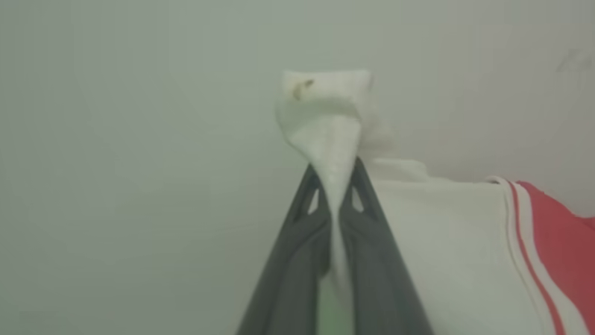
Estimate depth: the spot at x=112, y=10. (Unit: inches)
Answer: 7.3
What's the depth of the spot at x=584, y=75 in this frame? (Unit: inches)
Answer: 7.0
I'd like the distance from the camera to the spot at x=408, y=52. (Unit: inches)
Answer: 7.2
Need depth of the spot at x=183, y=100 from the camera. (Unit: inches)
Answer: 8.0
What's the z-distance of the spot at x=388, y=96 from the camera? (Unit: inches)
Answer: 7.6
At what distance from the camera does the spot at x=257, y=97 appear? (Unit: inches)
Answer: 7.9
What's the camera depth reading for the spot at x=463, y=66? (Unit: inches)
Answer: 7.2
